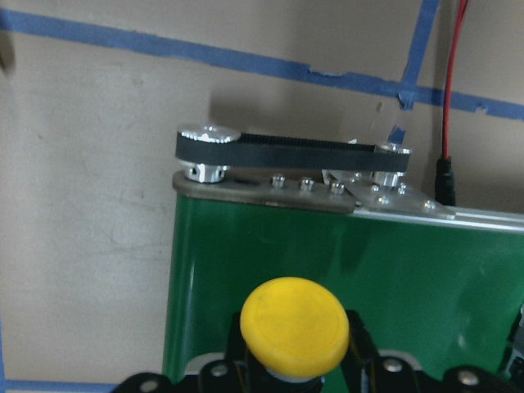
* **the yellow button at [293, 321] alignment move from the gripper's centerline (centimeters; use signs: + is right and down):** [-0.2, -1.5]
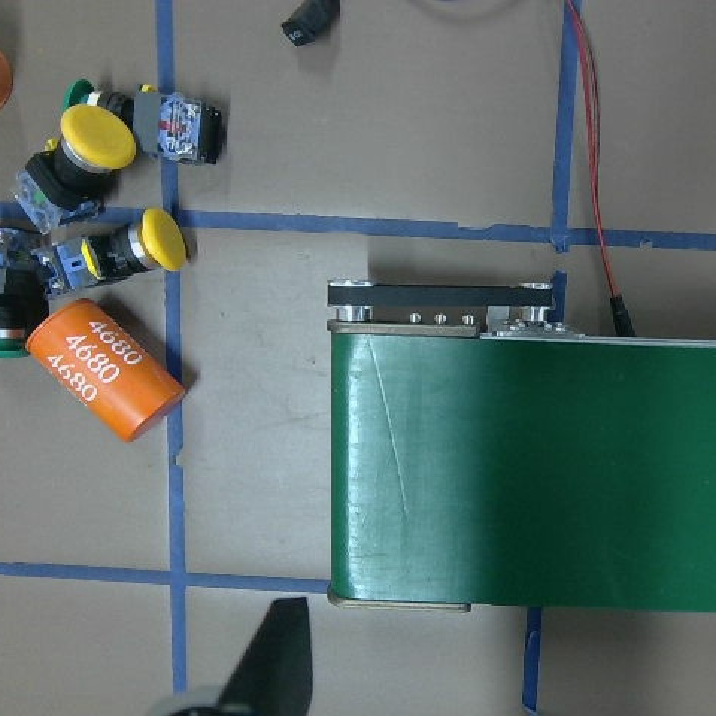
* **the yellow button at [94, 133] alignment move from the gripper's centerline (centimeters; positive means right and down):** [-21.0, -15.4]
